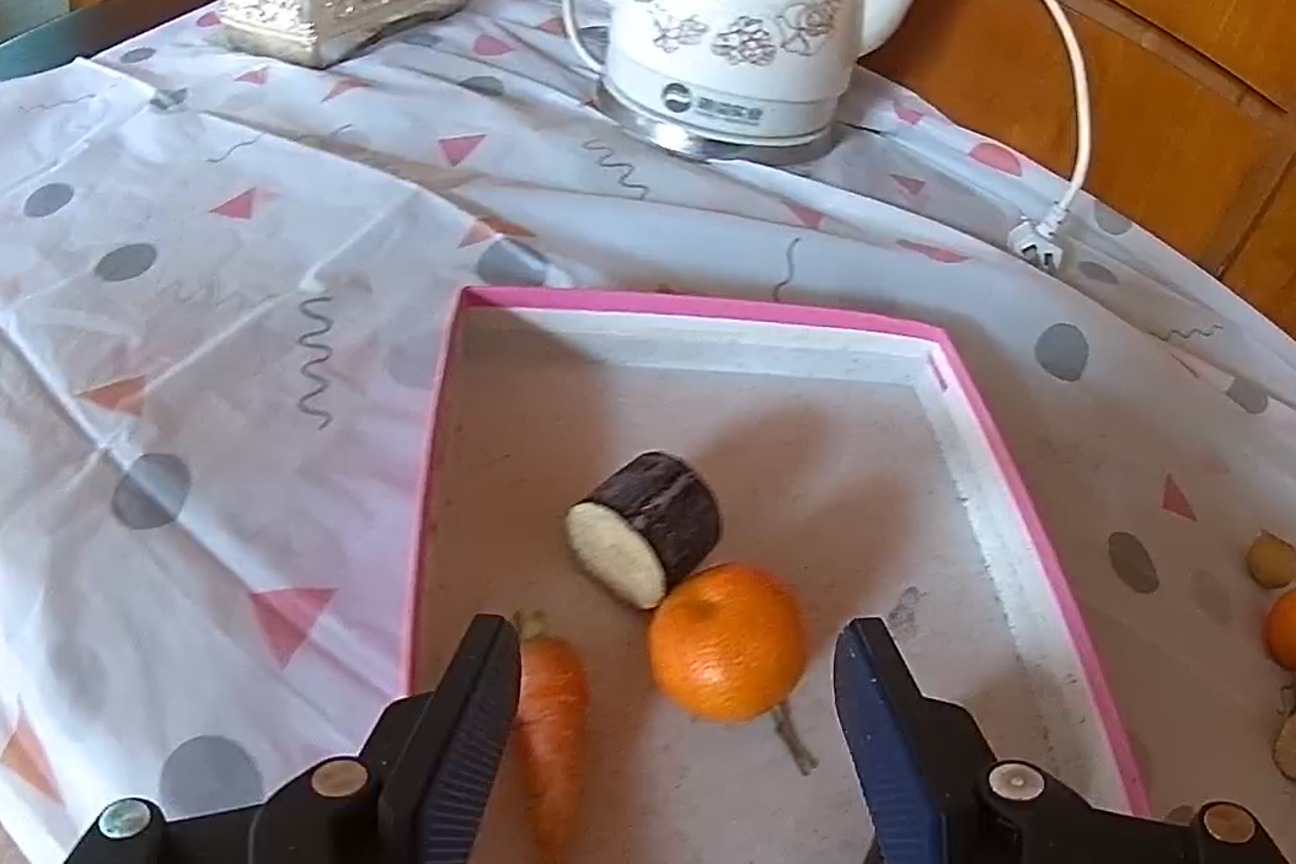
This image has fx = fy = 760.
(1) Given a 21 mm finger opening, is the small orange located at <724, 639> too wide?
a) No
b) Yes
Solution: b)
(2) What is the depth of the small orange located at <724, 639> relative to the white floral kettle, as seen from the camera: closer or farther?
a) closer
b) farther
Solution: a)
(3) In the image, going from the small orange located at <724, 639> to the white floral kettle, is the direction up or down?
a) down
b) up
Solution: b)
